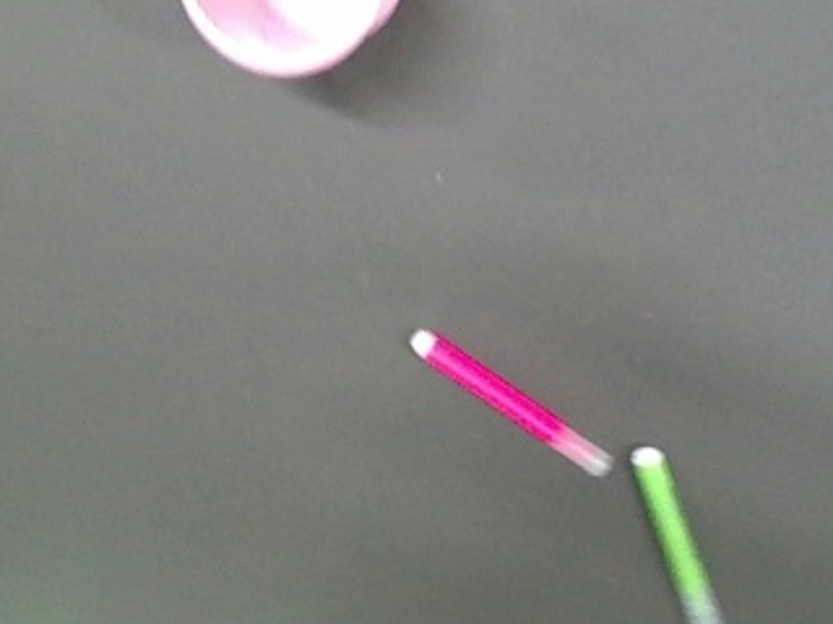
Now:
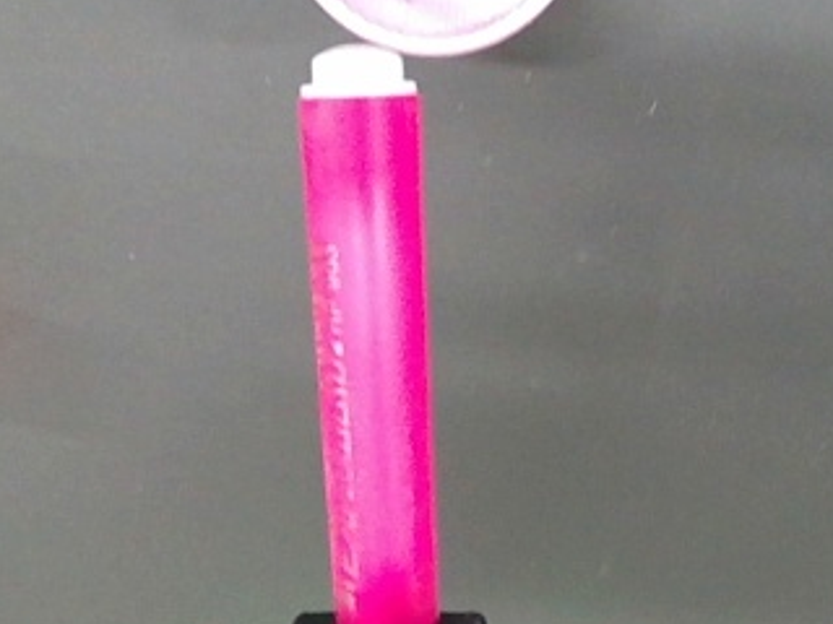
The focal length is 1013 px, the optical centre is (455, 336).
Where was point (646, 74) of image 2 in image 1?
[438, 150]
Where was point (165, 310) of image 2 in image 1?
[32, 226]
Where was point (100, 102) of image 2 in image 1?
[32, 50]
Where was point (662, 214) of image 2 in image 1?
[429, 262]
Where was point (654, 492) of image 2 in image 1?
[380, 495]
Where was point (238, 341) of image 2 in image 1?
[82, 269]
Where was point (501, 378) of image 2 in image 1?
[279, 360]
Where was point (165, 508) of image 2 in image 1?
out of view
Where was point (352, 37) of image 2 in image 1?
[232, 59]
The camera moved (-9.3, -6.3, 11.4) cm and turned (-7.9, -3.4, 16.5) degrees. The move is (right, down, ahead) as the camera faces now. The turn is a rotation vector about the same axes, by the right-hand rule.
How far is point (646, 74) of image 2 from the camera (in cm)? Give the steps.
Match in image 1: (438, 150)
Lens distortion: small
Without the rotation = (438, 150) rotated by (7.9, 3.4, -16.5) degrees = (423, 7)
Disparity in x = 423 - 646 = -223 px
Pixels from centre = 423 - 455 = -32 px
Depth = (focal length · move right - pixels from centre · move ahead) / disparity = (1013 · (-9.3) - (-32) · 11.4) / (-223) = (-9420.9 - (-364.8)) / (-223) = -9056.1 / (-223) = 40.6 cm
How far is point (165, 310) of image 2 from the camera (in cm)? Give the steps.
Match in image 1: (32, 226)
Lens distortion: small
Without the rotation = (32, 226) rotated by (7.9, 3.4, -16.5) degrees = (61, 205)
Disparity in y = 205 - 310 = -105 px
Pixels from centre = 205 - 336 = -131 px
Depth = (focal length · move down - pixels from centre · move ahead) / disparity = (1013 · (-6.3) - (-131) · 11.4) / (-105) = (-6381.9 - (-1493.4)) / (-105) = -4888.5 / (-105) = 46.6 cm
